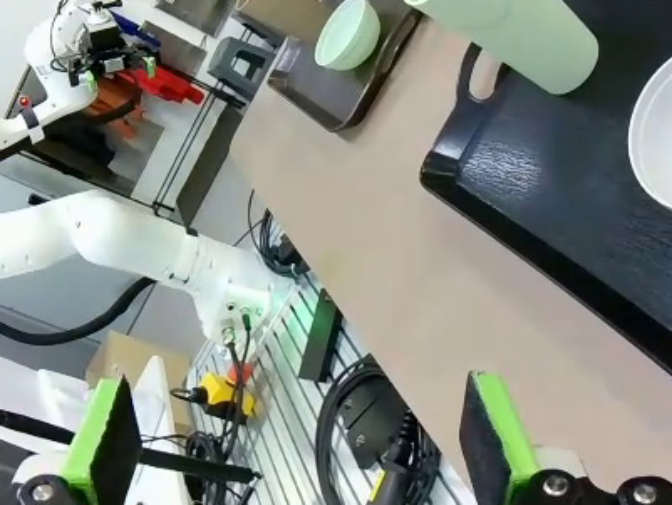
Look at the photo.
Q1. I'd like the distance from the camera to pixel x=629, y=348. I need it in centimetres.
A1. 37

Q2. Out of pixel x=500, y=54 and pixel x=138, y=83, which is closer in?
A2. pixel x=500, y=54

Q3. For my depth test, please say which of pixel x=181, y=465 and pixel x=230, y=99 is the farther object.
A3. pixel x=230, y=99

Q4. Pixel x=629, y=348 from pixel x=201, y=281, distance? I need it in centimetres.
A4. 81

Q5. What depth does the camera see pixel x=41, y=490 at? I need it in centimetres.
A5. 9

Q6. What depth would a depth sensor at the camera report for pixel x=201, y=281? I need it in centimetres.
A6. 106

